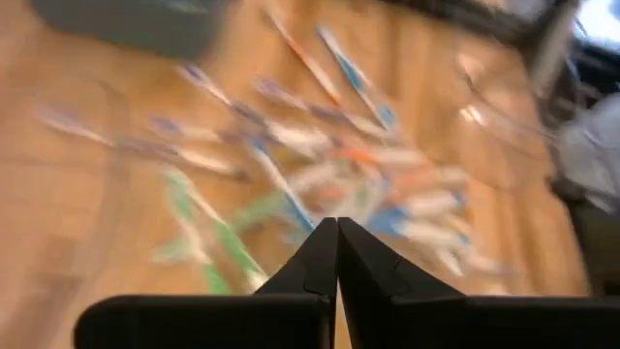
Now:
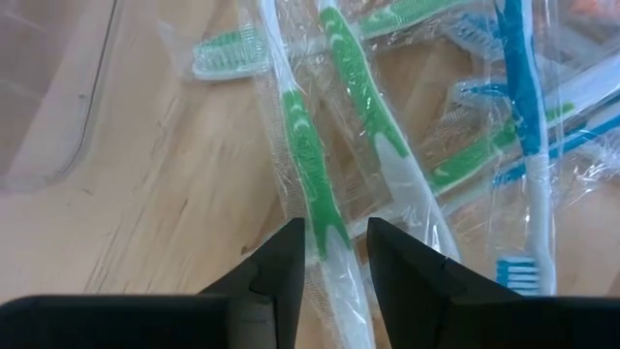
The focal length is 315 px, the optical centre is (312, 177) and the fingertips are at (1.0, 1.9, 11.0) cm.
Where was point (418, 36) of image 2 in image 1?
[260, 223]
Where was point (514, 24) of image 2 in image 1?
[301, 211]
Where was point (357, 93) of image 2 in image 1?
[236, 254]
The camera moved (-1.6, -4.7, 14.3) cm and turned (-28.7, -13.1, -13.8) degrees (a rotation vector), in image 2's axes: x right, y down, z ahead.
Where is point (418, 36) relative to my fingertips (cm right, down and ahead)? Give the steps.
Same point in image 1: (260, 223)
Lens distortion: small
Corrected for the turn = (260, 223) rotated by (28.7, 13.1, 13.8) degrees = (343, 55)
Parallax in x = 343 - 418 = -75 px
Pixels from centre = 343 - 312 = 31 px
Depth = (focal length * move right - pixels from centre * move ahead) / parallax = (315 * (-1.6) - 31 * 14.3) / (-75) = (-504 - 443.3) / (-75) = -947.3 / (-75) = 12.6 cm
Right of the camera = (x - centre x) * depth / focal length = (418 - 312) * 12.6 / 315 = 4.2 cm
Down from the camera = (y - centre y) * depth / focal length = (36 - 177) * 12.6 / 315 = -5.6 cm
From the fingertips = (right, down, depth) - fingertips = (4.2, -5.6, 12.6) - (1.0, 1.9, 11.0) = (3.2, -7.5, 1.6) cm
Between the fingers? no
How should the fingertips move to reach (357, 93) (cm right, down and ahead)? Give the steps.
Same point in image 1: (236, 254)
Lens distortion: small
Corrected for the turn = (236, 254) rotated by (28.7, 13.1, 13.8) degrees = (313, 82)
Parallax in x = 313 - 357 = -44 px
Pixels from centre = 313 - 312 = 1 px
Depth = (focal length * move right - pixels from centre * move ahead) / parallax = (315 * (-1.6) - 1 * 14.3) / (-44) = (-504 - 14.3) / (-44) = -518.3 / (-44) = 11.8 cm
Right of the camera = (x - centre x) * depth / focal length = (357 - 312) * 11.8 / 315 = 1.7 cm
Down from the camera = (y - centre y) * depth / focal length = (93 - 177) * 11.8 / 315 = -3.1 cm
From the fingertips = (right, down, depth) - fingertips = (1.7, -3.1, 11.8) - (1.0, 1.9, 11.0) = (0.7, -5.0, 0.8) cm
Between the fingers? no
